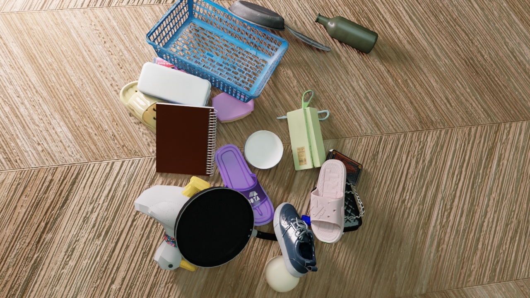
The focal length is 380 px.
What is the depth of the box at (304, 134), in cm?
117.8
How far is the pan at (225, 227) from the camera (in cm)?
105.4
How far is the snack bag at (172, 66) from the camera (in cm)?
118.5
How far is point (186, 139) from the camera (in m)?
1.096
